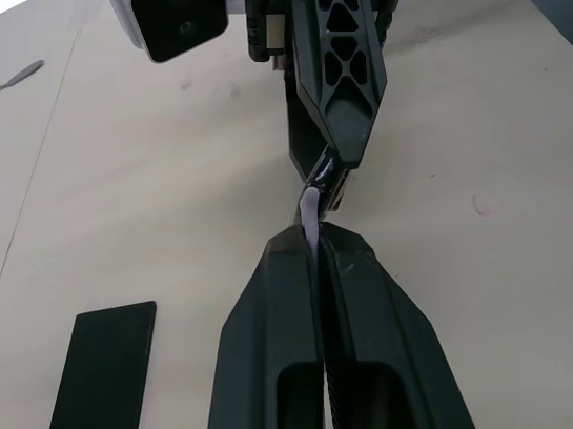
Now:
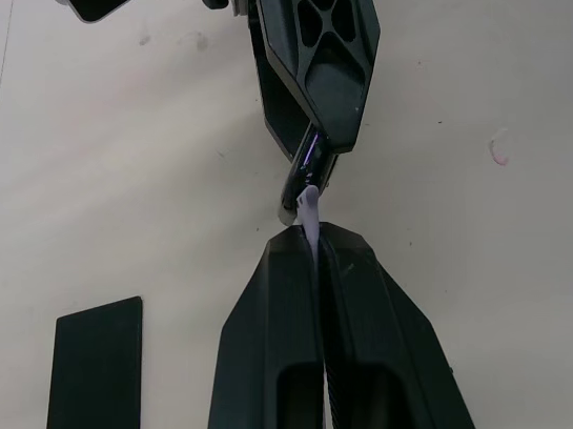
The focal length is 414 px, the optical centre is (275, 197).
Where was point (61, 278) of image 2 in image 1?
[85, 280]
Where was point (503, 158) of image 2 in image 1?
[482, 210]
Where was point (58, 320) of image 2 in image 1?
[77, 316]
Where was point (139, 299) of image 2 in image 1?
[153, 303]
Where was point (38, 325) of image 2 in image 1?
[57, 320]
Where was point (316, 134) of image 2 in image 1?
[331, 156]
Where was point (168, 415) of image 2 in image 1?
[167, 409]
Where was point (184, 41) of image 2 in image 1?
[221, 91]
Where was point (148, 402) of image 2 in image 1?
[150, 395]
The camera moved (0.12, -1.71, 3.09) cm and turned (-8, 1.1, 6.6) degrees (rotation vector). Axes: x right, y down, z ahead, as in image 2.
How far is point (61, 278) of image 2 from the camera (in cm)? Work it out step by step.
Match in image 1: (85, 280)
Lens distortion: small
Corrected for the turn = (85, 280) rotated by (8, -1.1, -6.6) degrees = (87, 243)
Disparity in y = 243 − 278 = -35 px
Pixels from centre = 243 − 197 = 46 px
Depth = (focal length × move down − pixels from centre × move ahead) ÷ disparity = (414 × (-1.71) − 46 × 3.09) ÷ (-35) = (-707.94 − 142.14) ÷ (-35) = -850.08 ÷ (-35) = 24.3 cm
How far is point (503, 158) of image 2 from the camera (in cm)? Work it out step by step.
Match in image 1: (482, 210)
Lens distortion: small
Corrected for the turn = (482, 210) rotated by (8, -1.1, -6.6) degrees = (471, 129)
Disparity in x = 471 − 503 = -32 px
Pixels from centre = 471 − 275 = 196 px
Depth = (focal length × move right − pixels from centre × move ahead) ÷ disparity = (414 × 0.12 − 196 × 3.09) ÷ (-32) = (49.68 − 605.64) ÷ (-32) = -555.96 ÷ (-32) = 17.4 cm
